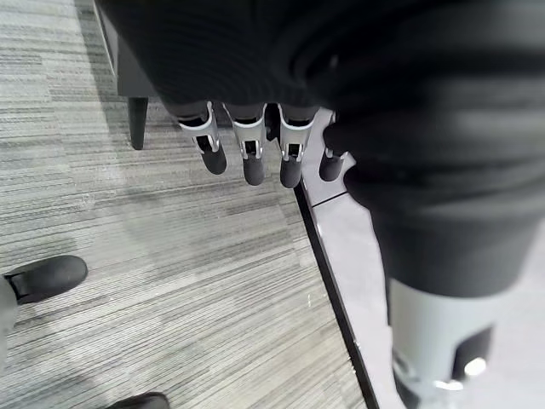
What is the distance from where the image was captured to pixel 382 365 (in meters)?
0.69

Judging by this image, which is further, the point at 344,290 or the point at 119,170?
the point at 344,290

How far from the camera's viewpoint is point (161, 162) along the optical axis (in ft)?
1.97

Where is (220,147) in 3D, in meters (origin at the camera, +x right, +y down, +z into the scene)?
(-0.035, -0.043, 0.161)

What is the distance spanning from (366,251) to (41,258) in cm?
65.9

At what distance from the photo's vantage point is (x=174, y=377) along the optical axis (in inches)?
21.19

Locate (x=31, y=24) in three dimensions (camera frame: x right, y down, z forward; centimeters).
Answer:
(-47.8, -37.6, 50.2)

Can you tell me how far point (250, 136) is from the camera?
153 mm

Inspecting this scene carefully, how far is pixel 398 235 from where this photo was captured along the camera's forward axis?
67 millimetres

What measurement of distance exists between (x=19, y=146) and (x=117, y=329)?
0.37 metres

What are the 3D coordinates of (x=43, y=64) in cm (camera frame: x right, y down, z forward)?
(-44.9, -29.6, 50.5)

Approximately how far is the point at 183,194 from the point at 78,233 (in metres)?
0.21

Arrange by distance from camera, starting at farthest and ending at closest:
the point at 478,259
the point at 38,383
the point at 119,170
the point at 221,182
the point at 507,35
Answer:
1. the point at 221,182
2. the point at 119,170
3. the point at 38,383
4. the point at 478,259
5. the point at 507,35

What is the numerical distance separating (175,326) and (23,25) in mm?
657

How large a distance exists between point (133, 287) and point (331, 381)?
0.59 meters

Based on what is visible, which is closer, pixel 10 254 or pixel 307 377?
pixel 10 254

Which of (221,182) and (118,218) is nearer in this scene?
(118,218)

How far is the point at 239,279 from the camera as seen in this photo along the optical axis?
0.66 metres

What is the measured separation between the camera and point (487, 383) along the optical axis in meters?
0.48

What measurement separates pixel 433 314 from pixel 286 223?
27.74 inches

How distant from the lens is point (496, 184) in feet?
0.17

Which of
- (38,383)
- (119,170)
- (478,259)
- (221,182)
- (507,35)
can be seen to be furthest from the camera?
(221,182)

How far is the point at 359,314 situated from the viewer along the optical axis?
726 mm
